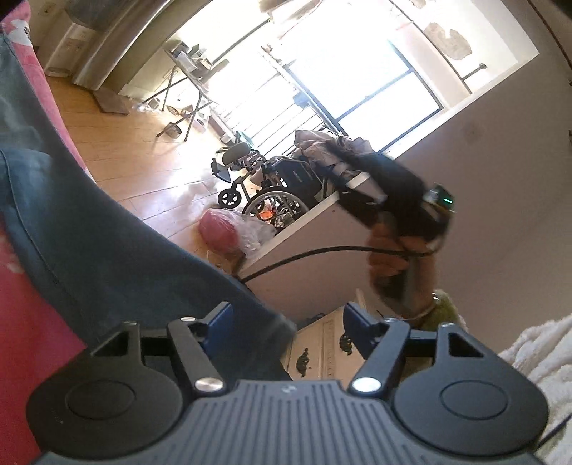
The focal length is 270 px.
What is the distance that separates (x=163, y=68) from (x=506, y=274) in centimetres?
253.4

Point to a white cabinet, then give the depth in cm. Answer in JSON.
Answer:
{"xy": [325, 352], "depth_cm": 95.6}

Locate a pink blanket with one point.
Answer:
(25,308)

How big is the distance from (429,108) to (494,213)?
206.8 cm

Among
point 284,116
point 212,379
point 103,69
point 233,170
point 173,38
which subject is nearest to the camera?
point 212,379

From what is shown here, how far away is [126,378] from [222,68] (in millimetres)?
1993

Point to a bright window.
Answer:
(358, 79)

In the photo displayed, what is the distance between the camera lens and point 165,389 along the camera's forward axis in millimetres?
56

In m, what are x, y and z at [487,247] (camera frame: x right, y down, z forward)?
(0.987, 0.004, 1.089)

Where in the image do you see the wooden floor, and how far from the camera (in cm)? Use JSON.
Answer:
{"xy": [125, 161], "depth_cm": 121.0}

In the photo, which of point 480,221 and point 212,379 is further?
point 480,221

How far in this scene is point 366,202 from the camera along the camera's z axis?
1.005 feet

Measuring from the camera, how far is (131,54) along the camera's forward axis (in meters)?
1.20

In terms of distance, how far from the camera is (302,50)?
89.44 inches

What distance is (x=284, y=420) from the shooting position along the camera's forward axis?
49 millimetres

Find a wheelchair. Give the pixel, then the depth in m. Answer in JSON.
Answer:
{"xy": [272, 186], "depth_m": 1.811}

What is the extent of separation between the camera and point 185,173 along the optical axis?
168.6cm

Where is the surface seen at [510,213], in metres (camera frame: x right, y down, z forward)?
(1.109, -0.169, 1.016)

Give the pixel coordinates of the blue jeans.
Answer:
(107, 229)

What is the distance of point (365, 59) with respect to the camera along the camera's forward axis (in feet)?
7.51

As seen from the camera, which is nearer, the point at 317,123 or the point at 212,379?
the point at 212,379

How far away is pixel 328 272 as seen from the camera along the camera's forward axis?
1330 mm

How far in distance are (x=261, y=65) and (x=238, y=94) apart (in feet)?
1.33
